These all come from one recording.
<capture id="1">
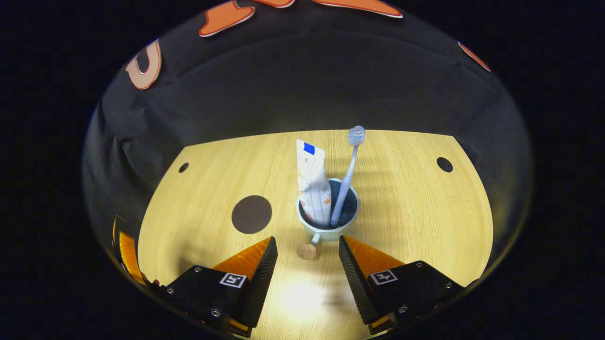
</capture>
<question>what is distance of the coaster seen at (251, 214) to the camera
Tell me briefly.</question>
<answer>Somewhere near 11.9 inches.</answer>
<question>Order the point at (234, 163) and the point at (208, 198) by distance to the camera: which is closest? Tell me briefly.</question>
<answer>Should be the point at (208, 198).</answer>
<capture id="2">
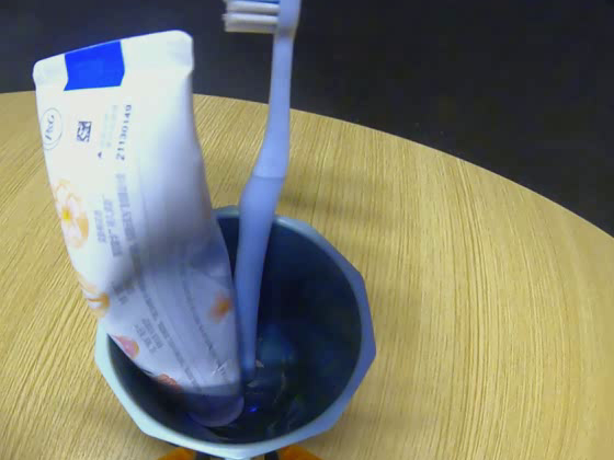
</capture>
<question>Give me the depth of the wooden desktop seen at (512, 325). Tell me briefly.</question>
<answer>About 10.0 inches.</answer>
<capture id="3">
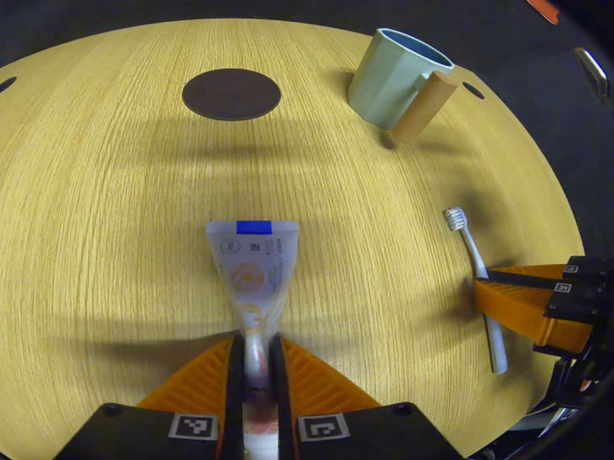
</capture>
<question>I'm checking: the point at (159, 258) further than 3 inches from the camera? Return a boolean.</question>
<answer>True</answer>
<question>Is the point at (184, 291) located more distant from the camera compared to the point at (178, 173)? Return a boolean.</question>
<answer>False</answer>
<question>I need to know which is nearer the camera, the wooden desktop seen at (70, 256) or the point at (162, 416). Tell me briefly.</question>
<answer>The point at (162, 416) is in front.</answer>
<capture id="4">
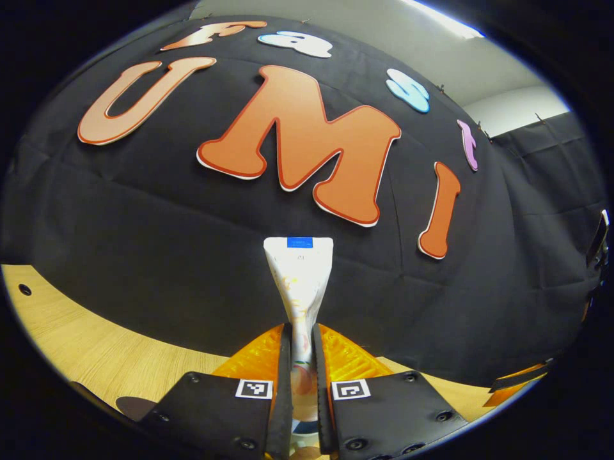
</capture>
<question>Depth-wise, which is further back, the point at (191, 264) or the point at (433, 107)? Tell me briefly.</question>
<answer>The point at (433, 107), by depth.</answer>
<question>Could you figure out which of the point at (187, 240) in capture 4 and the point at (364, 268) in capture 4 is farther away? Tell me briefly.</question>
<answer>I think the point at (364, 268) in capture 4.</answer>
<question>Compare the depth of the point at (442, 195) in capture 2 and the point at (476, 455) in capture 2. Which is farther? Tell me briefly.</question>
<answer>That would be the point at (442, 195) in capture 2.</answer>
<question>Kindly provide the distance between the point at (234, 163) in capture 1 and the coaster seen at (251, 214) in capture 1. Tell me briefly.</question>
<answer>About 7.8 inches apart.</answer>
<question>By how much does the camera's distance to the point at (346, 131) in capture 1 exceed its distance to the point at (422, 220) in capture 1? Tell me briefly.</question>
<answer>Roughly 7.2 inches.</answer>
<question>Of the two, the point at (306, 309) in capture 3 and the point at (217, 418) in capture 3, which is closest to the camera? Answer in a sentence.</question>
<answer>It looks like the point at (217, 418) in capture 3 is nearer.</answer>
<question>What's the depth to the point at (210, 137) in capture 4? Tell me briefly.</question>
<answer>It's 11.6 inches away.</answer>
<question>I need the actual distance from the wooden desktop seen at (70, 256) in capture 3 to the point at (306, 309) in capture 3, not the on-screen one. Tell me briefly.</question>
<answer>I'd say 6.2 inches.</answer>
